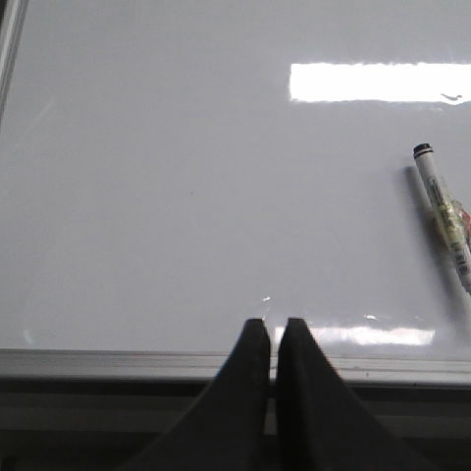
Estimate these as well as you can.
How far are the fingers' ends from the pen near (448, 220)? In metres, please. Tell me briefly.
About 0.276 metres.
